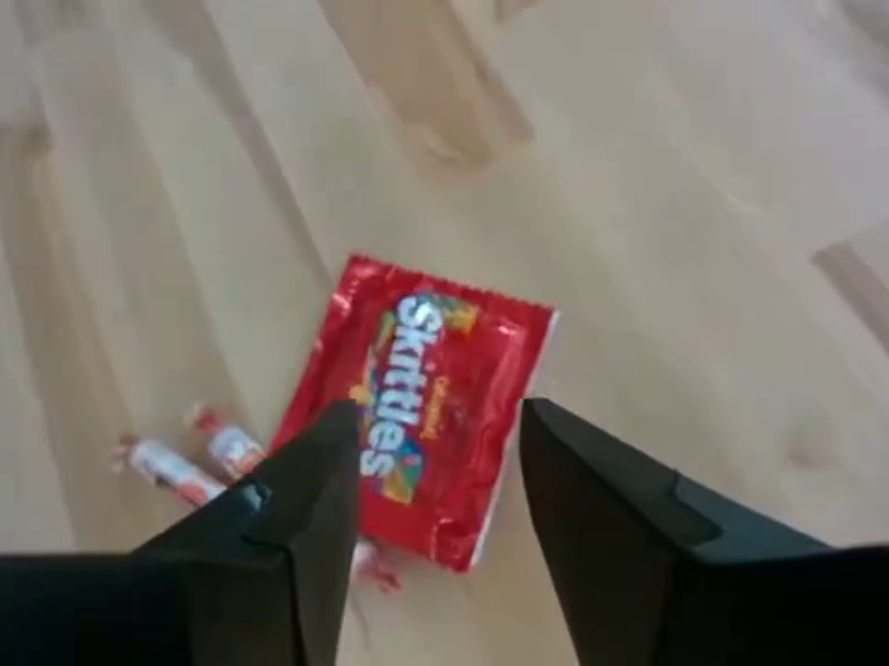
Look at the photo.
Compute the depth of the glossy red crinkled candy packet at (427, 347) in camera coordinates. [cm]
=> 18.8
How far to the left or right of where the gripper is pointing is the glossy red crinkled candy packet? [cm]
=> left: 0.2
